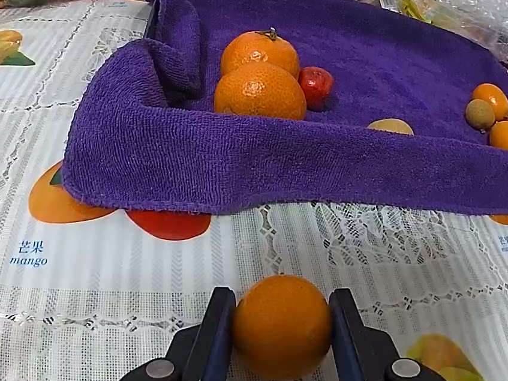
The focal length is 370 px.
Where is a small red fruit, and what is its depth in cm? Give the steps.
Pixel: (316, 86)
Endpoints: (311, 66), (324, 104)
Span in the image = √((324 − 311)² + (104 − 66)²) = 40 px
Physical span ≈ 2.3 cm
Distance = focal length × physical span / span in the image = 370 × 2.3 / 40 = 21.3 cm
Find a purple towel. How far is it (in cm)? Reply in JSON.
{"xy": [228, 161], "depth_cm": 13.9}
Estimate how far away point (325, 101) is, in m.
0.209
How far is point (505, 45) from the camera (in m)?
0.320
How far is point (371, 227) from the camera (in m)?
0.172
